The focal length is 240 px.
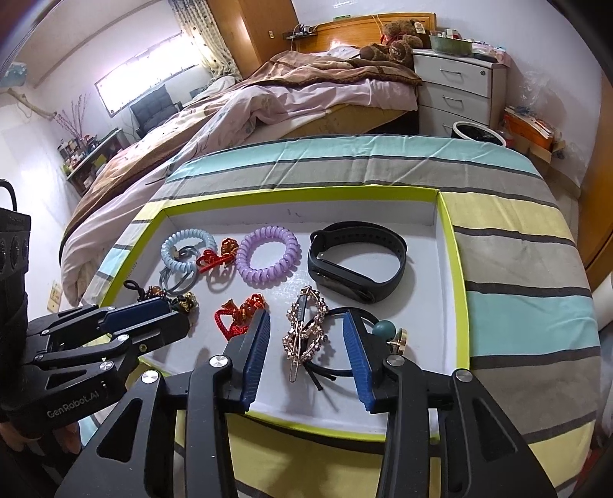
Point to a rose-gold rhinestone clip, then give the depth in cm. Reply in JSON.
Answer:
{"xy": [306, 329], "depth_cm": 13.4}

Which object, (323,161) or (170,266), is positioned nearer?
(170,266)

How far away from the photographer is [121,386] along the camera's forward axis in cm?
7.4

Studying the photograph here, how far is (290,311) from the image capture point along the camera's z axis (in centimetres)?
14.9

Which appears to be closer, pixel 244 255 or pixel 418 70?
pixel 244 255

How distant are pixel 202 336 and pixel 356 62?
1.341 metres

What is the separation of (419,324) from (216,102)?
164.5cm

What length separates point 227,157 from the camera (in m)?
0.334

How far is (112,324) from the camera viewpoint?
4.82 inches

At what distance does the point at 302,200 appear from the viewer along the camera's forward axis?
0.604ft

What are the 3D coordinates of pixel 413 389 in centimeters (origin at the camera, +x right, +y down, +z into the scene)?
(3.5, 4.2, 6.1)

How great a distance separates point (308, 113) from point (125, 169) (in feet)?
2.559

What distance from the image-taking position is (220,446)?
4.2cm

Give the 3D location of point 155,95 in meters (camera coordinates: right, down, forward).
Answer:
(-1.590, -1.732, 1.687)

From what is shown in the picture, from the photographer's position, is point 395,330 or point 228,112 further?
point 228,112

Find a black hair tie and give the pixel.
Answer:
(337,360)

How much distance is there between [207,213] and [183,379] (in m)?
0.184

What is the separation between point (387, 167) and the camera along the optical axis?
0.729 feet

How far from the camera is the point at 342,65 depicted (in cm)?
90.1
